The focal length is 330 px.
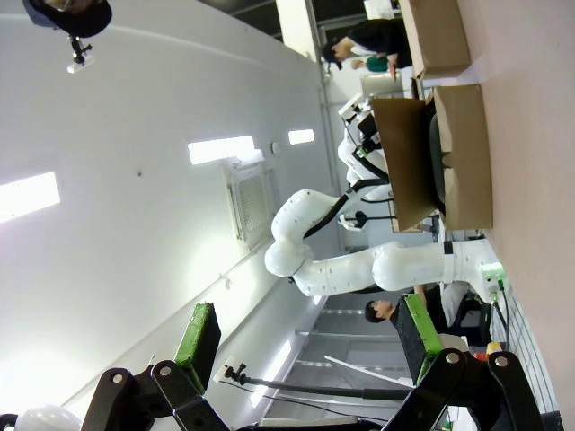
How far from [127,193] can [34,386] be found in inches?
52.54

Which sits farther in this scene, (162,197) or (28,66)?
(162,197)

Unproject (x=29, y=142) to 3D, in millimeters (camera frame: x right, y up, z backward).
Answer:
(-1344, 413, -1290)

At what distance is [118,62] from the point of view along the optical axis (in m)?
1.788

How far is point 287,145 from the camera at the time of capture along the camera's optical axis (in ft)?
14.293

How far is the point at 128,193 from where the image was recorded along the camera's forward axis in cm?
195.3

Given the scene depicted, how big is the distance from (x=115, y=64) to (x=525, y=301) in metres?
2.329

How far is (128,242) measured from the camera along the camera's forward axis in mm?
1945

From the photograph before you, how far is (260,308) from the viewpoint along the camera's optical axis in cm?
338.2

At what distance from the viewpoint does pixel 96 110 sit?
168.4 centimetres

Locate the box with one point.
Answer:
(440, 152)

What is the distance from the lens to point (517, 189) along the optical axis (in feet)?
1.090

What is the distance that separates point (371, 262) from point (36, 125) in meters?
1.738

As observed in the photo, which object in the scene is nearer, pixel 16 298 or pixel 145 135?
pixel 16 298

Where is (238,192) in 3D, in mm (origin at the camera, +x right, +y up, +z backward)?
(-468, 278, -3101)

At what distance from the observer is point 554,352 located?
0.666 feet

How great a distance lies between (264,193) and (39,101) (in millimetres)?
2568

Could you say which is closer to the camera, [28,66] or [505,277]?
[505,277]
